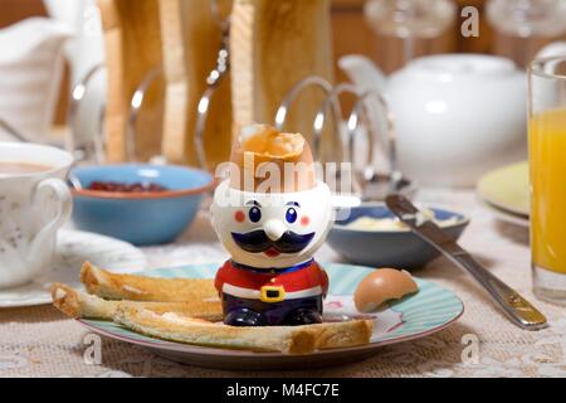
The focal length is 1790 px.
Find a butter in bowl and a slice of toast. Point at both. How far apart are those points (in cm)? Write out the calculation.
Butter in bowl: pixel (388, 236), depth ≈ 106.5 cm
Slice of toast: pixel (245, 334), depth ≈ 86.6 cm
Difference across the image ≈ 9.1 cm
Depth difference = 106.5 − 86.6 = 19.9 cm
Distance = √(difference across the image² + depth difference²) = √(9.1² + 19.9²) = 21.9 cm
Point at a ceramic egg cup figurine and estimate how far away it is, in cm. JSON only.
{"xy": [272, 231], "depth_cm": 87.7}
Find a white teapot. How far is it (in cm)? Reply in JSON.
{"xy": [452, 113], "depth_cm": 132.1}
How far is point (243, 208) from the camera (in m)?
0.88
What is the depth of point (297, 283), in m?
0.90
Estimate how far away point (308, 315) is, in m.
0.90
